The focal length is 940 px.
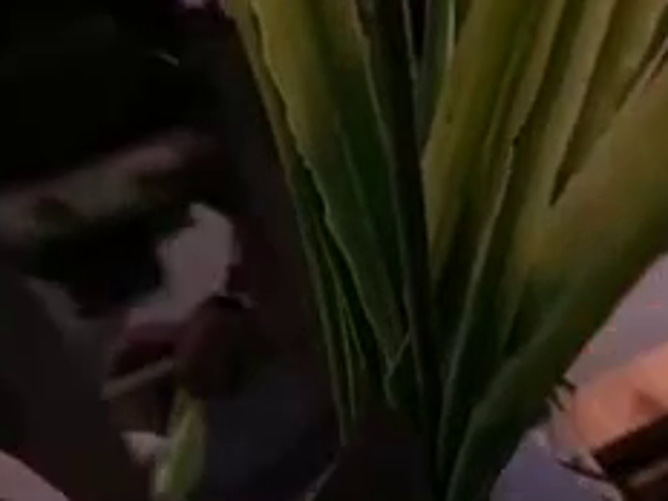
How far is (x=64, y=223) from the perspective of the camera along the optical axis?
0.189 meters

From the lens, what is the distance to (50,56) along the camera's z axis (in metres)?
0.181

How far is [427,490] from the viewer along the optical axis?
0.263 ft

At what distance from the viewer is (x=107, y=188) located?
19.1cm

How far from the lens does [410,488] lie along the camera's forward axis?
0.080 metres

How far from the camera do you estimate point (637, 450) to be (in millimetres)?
615

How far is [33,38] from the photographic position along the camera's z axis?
0.179 m
